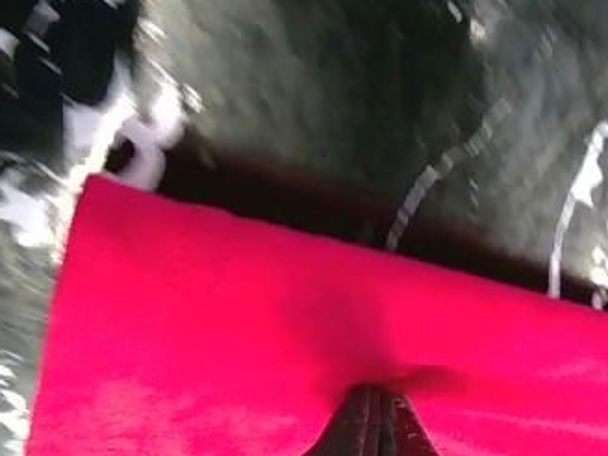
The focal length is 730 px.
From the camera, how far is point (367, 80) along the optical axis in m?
0.117

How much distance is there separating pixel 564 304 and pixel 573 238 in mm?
14

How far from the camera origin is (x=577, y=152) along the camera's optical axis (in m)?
0.120

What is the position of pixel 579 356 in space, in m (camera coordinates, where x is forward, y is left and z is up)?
(0.132, -0.053, -0.024)

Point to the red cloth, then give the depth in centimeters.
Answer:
(399, 321), 13.1 centimeters

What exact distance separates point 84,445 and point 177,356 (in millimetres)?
31

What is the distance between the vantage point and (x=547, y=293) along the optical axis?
0.440ft

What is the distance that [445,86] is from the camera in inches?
4.59

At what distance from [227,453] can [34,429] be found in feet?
0.127

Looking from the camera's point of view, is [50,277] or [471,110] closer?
[471,110]

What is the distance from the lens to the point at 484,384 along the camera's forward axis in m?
0.136

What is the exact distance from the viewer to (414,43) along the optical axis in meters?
0.114

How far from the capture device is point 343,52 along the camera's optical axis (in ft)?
0.378

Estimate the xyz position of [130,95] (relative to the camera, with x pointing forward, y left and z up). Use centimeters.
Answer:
(12.1, 2.7, 2.0)

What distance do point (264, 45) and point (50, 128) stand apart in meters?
0.038

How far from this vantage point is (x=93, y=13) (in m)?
0.115
